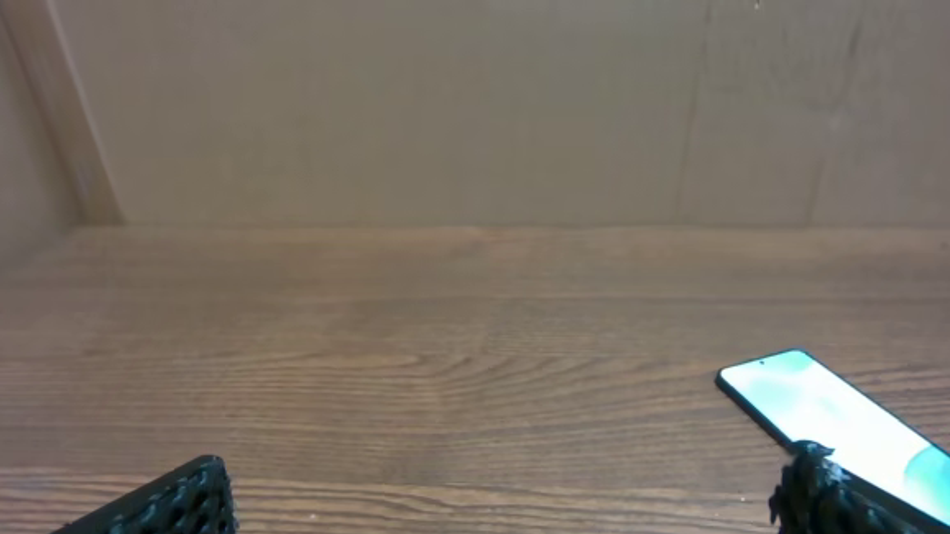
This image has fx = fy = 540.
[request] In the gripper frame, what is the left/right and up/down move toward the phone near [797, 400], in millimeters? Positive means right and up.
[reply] (+198, -138)
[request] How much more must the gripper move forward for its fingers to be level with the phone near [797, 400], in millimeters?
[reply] 208
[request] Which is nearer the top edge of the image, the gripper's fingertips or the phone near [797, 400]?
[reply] the phone near [797, 400]
